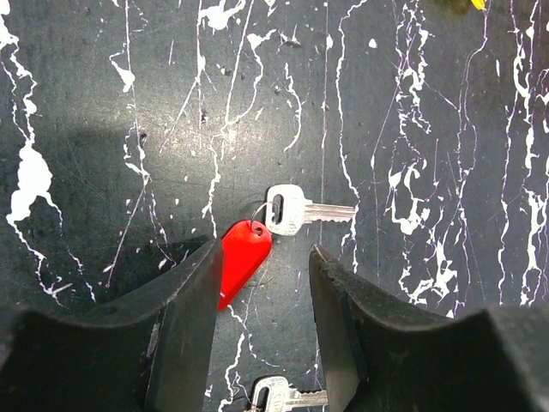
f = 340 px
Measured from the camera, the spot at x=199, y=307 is 10.3 centimetres away.
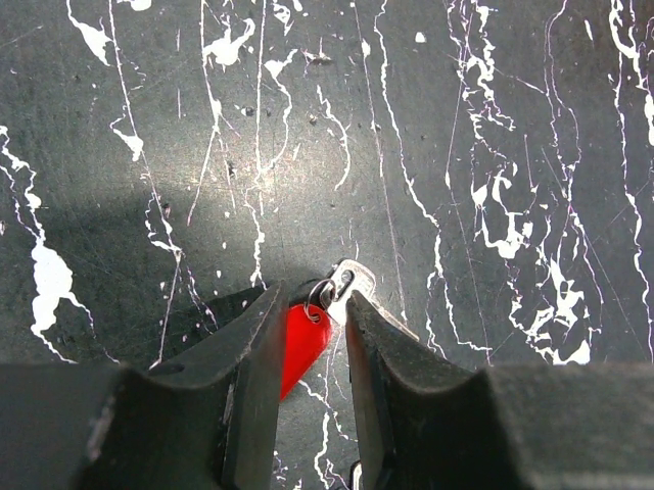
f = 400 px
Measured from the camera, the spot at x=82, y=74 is 12.7 centimetres away.
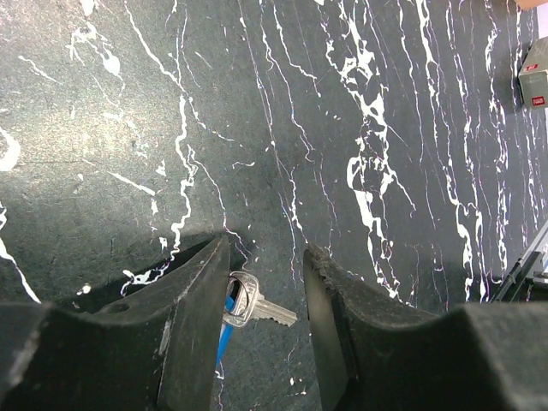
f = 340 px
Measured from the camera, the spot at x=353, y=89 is 21.5 centimetres away.
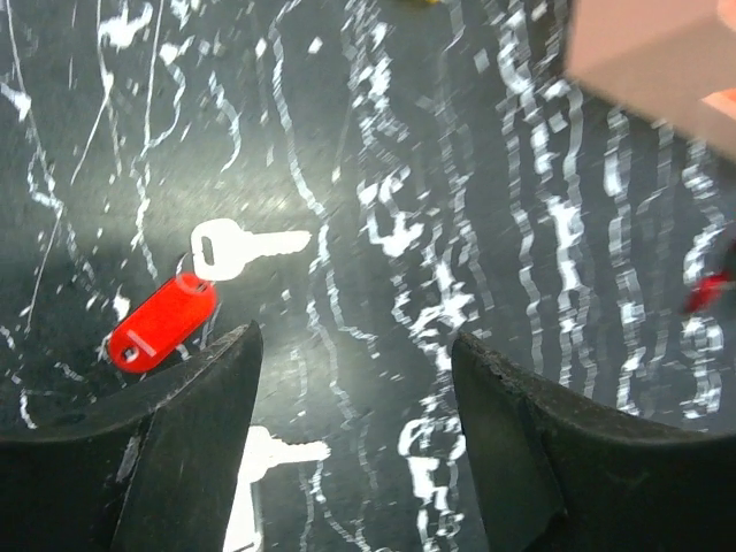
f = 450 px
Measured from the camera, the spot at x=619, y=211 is 32.0 centimetres away.
